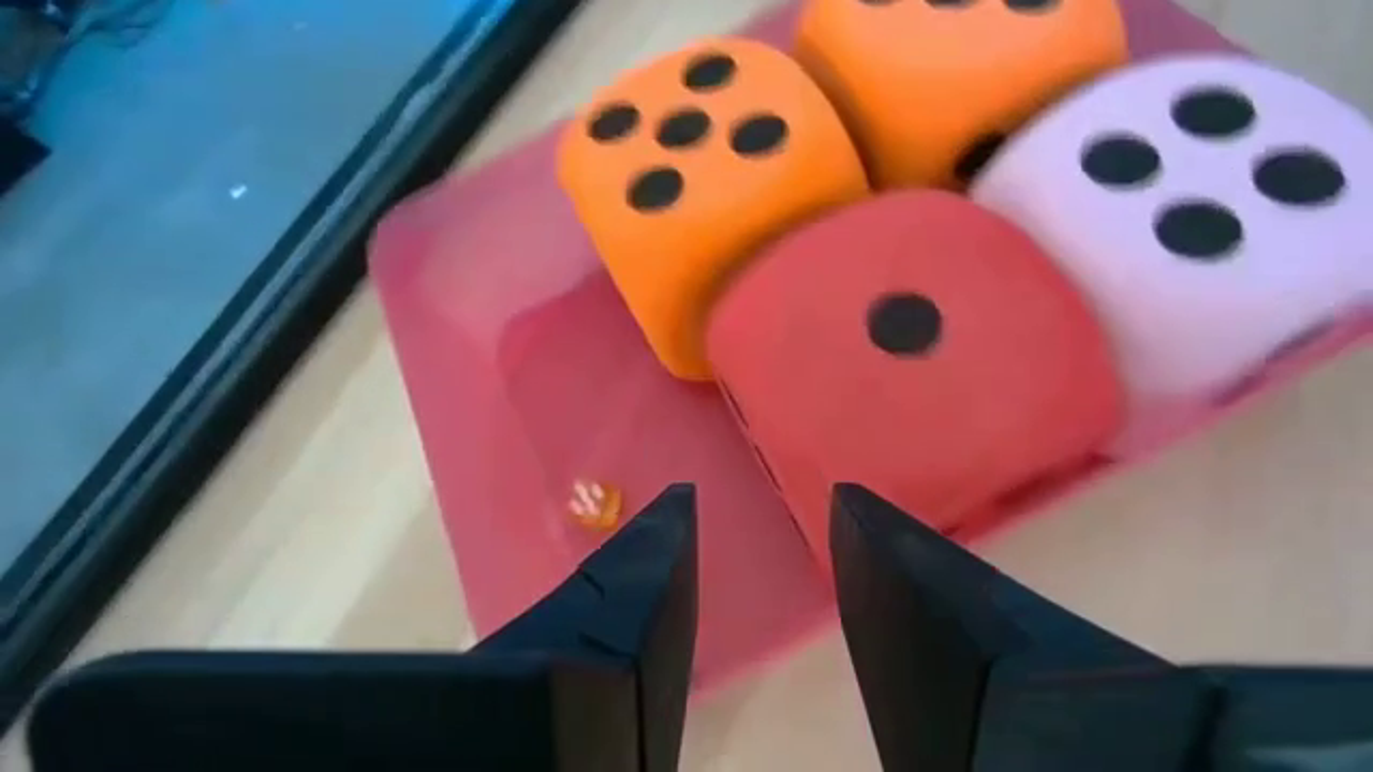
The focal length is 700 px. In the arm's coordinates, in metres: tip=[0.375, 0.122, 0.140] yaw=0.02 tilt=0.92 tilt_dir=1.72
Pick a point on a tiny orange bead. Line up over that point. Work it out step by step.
Tiny orange bead: pixel (595, 505)
Spot straight below the gripper: (800, 671)
Error right in the image ≈ -0.067 m
Error up in the image ≈ 0.056 m
Image right, in the arm's axes = (cos(yaw), sin(yaw)) = (cos(0.02), sin(0.02)) = (1.000, 0.020)
Image up, in the arm's axes = (-sin(yaw), cos(yaw)) = (-0.020, 1.000)
Move = error right * image right + error up * image up = -0.067 * (1.000, 0.020) + 0.056 * (-0.020, 1.000) = (-0.068, 0.055) m
New position = tip + move = (0.375, 0.122) + (-0.068, 0.055) = (0.307, 0.177) m
Length of the move = sqrt((-0.068)^2 + 0.055^2) = 0.087 m
Lined up before the move (within 0.02 m)? 0.087 >= 0.02, so no
